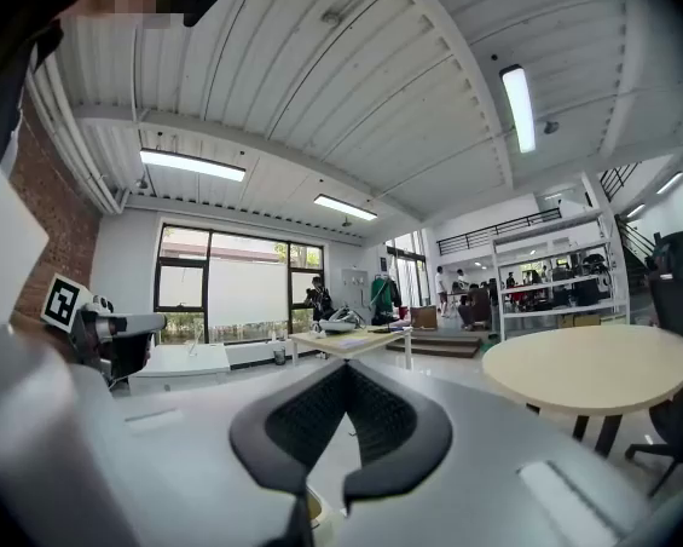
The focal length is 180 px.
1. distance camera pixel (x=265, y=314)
From the lens, pixel (x=265, y=314) is about 347cm away.
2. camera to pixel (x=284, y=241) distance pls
The camera is separated from pixel (x=284, y=241) by 398cm.
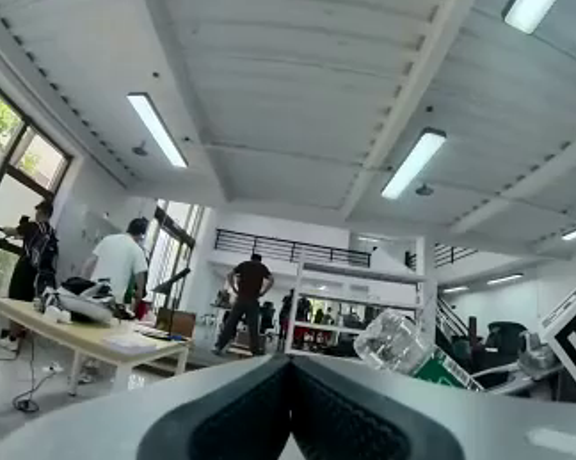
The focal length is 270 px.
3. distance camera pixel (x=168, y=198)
From the lens, pixel (x=168, y=198) is about 424cm away.
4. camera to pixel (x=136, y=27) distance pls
The camera is separated from pixel (x=136, y=27) by 159cm.
